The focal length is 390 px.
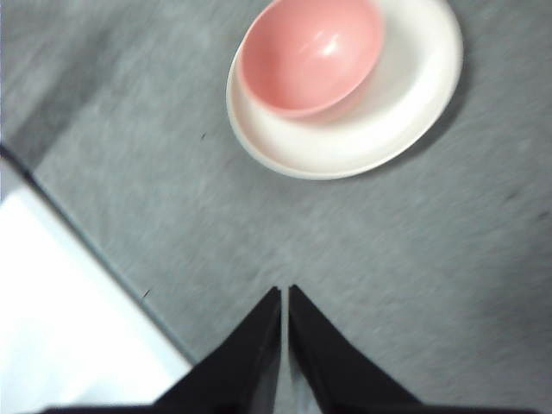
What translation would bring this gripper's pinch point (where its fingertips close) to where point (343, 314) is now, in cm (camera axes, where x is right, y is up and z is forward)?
(4.6, -5.5, 17.8)

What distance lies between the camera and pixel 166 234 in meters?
0.372

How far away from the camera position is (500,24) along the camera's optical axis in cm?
33.5

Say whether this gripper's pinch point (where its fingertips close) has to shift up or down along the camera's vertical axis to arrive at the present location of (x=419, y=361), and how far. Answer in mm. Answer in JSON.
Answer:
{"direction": "down", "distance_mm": 81}

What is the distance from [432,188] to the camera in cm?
31.0

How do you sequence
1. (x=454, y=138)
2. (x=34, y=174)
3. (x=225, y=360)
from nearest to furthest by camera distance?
1. (x=225, y=360)
2. (x=454, y=138)
3. (x=34, y=174)

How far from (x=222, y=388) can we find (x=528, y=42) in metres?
0.371

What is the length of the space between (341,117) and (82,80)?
32.9 centimetres

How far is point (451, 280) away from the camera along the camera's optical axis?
28.5 cm

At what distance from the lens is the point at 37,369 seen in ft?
1.206

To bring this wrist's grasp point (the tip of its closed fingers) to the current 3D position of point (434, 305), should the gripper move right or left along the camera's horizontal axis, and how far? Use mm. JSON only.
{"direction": "right", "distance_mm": 109}

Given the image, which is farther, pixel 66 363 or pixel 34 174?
pixel 34 174

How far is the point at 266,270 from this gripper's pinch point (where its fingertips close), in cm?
21.0

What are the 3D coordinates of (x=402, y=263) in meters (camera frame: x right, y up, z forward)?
(0.092, -0.044, 0.299)

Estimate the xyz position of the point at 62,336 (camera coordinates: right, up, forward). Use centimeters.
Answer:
(-20.9, -12.4, 37.0)

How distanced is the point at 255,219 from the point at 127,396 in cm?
18.6

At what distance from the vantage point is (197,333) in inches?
13.11

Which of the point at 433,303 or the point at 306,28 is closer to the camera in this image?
the point at 433,303

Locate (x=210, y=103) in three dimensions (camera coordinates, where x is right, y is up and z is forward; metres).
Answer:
(-0.075, 0.106, 0.406)

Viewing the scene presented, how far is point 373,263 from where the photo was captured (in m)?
0.306

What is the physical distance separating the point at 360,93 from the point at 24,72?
0.460 m

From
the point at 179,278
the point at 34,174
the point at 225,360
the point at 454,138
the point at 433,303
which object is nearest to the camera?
the point at 225,360

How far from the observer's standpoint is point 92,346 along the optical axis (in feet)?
1.171

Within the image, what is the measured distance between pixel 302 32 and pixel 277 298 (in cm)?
31.9

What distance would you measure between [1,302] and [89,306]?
114mm

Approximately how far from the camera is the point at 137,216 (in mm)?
389
